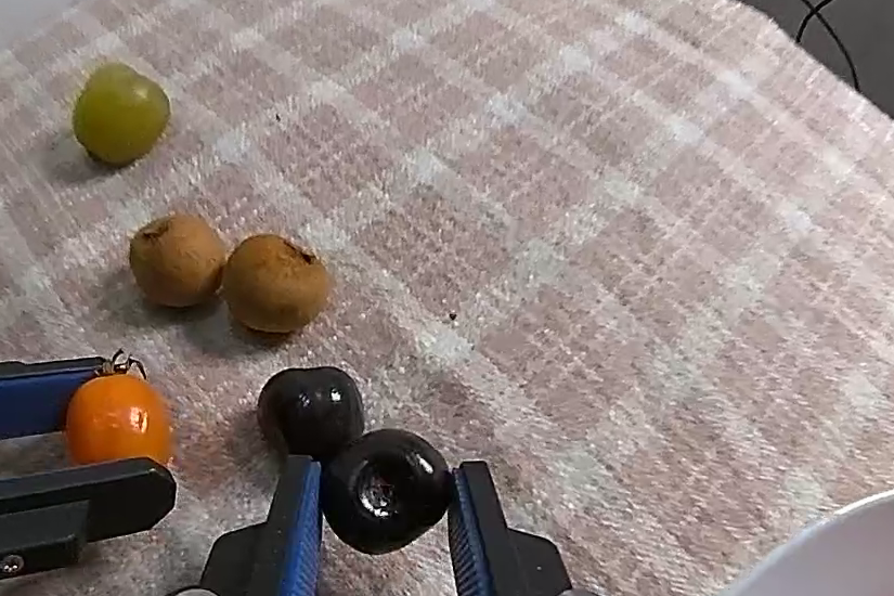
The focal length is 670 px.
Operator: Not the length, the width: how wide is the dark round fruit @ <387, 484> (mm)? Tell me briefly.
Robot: Close to 24 mm.
